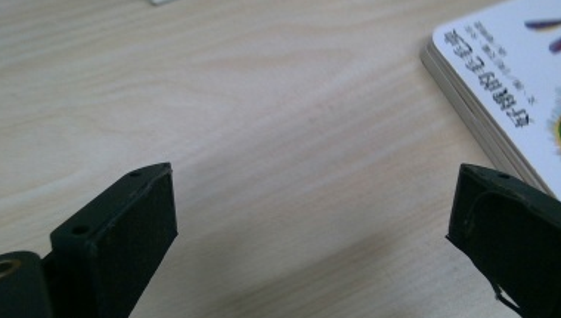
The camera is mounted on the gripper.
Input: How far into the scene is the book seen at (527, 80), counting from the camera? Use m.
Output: Maybe 0.132 m.
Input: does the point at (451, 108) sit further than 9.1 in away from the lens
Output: No.
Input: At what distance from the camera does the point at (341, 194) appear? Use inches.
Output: Roughly 4.9 in from the viewpoint.
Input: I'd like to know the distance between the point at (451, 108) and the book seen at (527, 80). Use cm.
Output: Around 3.1 cm, point to point.
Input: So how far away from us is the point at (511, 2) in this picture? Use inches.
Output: I'd say 5.9 in.
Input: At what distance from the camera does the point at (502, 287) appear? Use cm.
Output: I'd estimate 7.5 cm.
